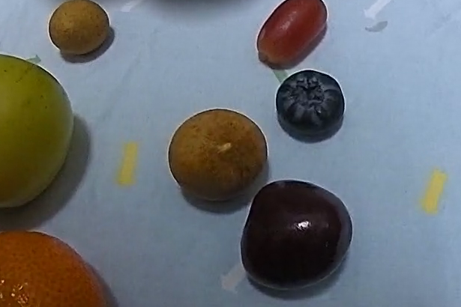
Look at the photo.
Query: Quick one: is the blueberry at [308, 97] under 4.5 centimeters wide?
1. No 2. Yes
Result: 2.
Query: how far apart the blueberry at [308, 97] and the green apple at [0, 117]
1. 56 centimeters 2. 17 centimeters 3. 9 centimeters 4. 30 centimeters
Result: 3.
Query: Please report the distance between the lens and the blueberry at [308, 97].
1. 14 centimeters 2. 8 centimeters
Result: 1.
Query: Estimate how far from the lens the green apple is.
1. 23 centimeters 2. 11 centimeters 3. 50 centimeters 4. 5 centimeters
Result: 2.
